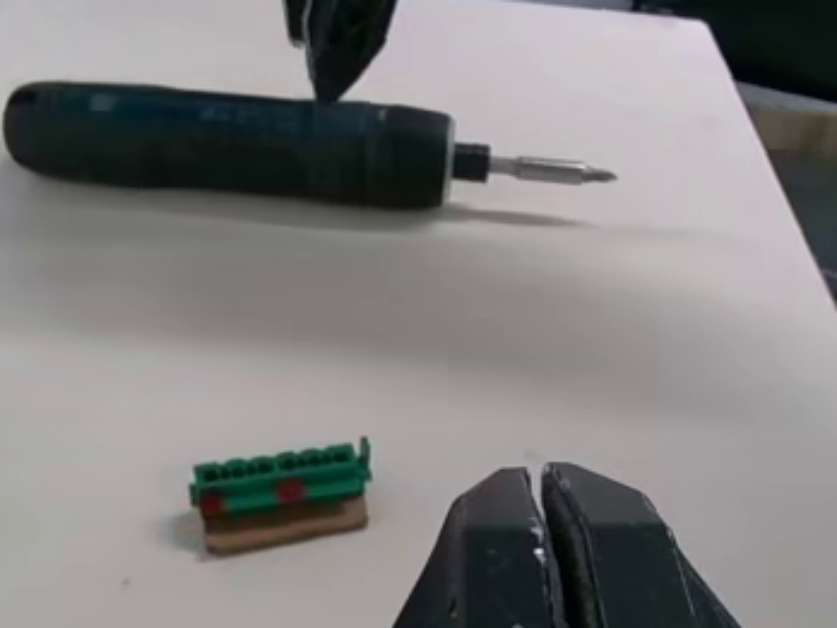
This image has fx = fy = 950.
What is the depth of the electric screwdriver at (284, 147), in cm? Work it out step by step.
Actual size: about 24.3 cm
Endpoints: (3, 125), (612, 174)
Size in the image = sqrt((612 - 3)^2 + (174 - 125)^2) = 611 px
Distance = focal length * actual size / size in the image = 950 * 24.3 / 611 = 37.8 cm
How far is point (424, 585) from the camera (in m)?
0.075
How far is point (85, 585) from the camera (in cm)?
23.7
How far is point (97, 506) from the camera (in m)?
0.256
